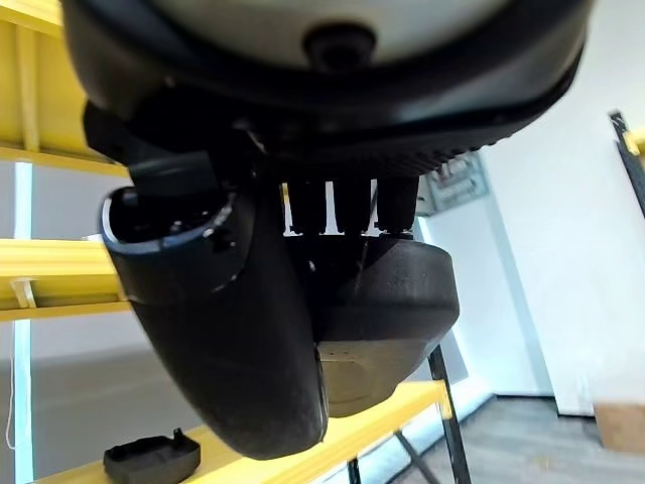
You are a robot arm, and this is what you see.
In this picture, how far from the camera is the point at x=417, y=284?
around 86 mm
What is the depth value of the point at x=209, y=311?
around 62 mm
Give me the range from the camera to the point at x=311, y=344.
around 79 mm
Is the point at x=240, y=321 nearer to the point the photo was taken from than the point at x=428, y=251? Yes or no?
yes
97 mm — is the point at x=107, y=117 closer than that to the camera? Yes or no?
yes
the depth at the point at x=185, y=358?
around 68 mm
